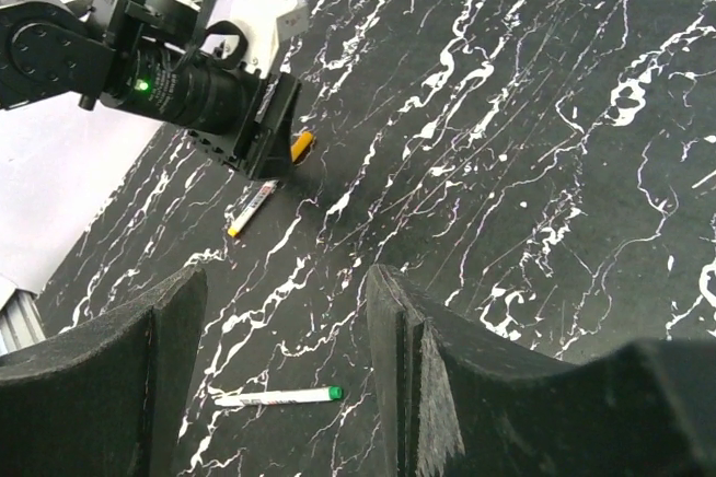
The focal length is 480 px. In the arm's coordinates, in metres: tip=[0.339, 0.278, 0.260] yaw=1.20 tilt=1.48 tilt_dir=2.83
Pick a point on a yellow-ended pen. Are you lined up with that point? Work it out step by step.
Yellow-ended pen: at (305, 138)
Where the gripper would land if lowered straight down: (482, 410)
Gap right in the image ≈ -0.124 m
Gap up in the image ≈ 0.298 m
Image right, in the arm's axes = (cos(yaw), sin(yaw)) = (cos(1.20), sin(1.20)) = (0.362, 0.932)
Image up, in the arm's axes = (-sin(yaw), cos(yaw)) = (-0.932, 0.362)
Move = gap right × image right + gap up × image up = -0.124 × (0.362, 0.932) + 0.298 × (-0.932, 0.362) = (-0.323, -0.008) m
Goal = tip + move = (0.339, 0.278) + (-0.323, -0.008) = (0.016, 0.270) m
Length of the move = √((-0.323)² + (-0.008)²) = 0.323 m
Lined up (within 0.02 m)? 0.323 ≥ 0.02, so no
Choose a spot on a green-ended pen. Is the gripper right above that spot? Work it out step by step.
Green-ended pen: at (328, 394)
Where the gripper would land if lowered straight down: (482, 410)
Gap right in the image ≈ -0.113 m
Gap up in the image ≈ 0.025 m
Image right, in the arm's axes = (cos(yaw), sin(yaw)) = (cos(1.20), sin(1.20)) = (0.362, 0.932)
Image up, in the arm's axes = (-sin(yaw), cos(yaw)) = (-0.932, 0.362)
Move = gap right × image right + gap up × image up = -0.113 × (0.362, 0.932) + 0.025 × (-0.932, 0.362) = (-0.064, -0.096) m
Goal = tip + move = (0.339, 0.278) + (-0.064, -0.096) = (0.275, 0.182) m
Length of the move = √((-0.064)² + (-0.096)²) = 0.115 m
Lined up (within 0.02 m)? 0.115 ≥ 0.02, so no
